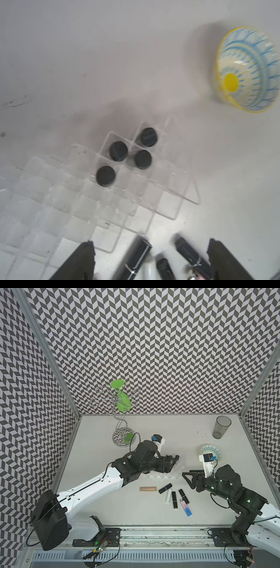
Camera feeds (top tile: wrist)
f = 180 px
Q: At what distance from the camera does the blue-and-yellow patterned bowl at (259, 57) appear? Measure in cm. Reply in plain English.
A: It's roughly 30.0 cm from the lens.
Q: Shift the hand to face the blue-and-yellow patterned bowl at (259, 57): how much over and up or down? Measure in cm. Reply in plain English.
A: 19.3 cm right and 7.8 cm up to line up with the blue-and-yellow patterned bowl at (259, 57).
